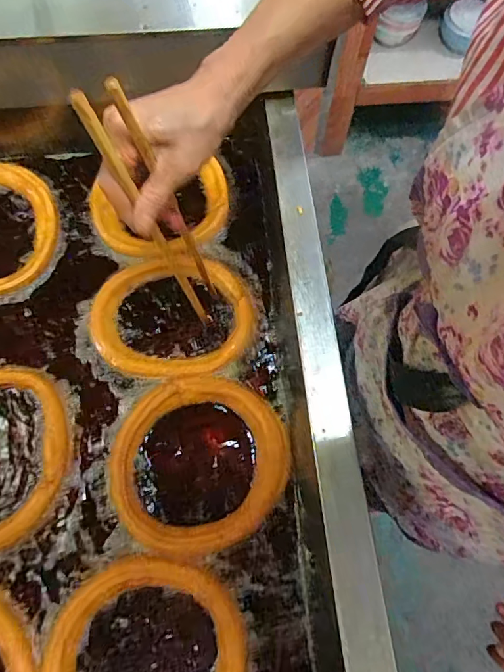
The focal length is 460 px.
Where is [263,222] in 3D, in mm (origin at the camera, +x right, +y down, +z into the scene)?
(17, -165, 646)

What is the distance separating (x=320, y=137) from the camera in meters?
1.499

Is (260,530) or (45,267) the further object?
(45,267)

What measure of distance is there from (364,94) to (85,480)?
124.4cm

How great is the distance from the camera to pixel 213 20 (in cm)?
141.8

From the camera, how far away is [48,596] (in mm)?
528

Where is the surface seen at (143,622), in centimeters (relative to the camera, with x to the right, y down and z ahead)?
(-11.0, 28.4, 51.5)

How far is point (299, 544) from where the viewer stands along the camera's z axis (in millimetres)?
529

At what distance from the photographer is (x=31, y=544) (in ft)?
1.755

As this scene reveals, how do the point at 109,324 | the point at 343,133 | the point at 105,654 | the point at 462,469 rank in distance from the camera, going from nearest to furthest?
the point at 462,469 → the point at 105,654 → the point at 109,324 → the point at 343,133

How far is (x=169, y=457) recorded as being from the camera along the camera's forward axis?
55.5 cm

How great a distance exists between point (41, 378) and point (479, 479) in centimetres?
48.2

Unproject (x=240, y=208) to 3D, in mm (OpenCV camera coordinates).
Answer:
(-16, -184, 642)

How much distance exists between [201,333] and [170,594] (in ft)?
0.921

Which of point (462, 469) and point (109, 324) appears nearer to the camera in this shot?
point (462, 469)

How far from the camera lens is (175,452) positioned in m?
0.557

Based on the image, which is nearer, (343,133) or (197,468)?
(197,468)

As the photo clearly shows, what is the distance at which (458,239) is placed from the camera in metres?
0.219

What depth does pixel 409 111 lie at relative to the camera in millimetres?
1567

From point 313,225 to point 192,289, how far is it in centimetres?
18.5

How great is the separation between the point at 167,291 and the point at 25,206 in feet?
0.864

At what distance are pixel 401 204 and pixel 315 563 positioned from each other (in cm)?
122.0

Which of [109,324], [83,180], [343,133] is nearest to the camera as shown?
[109,324]
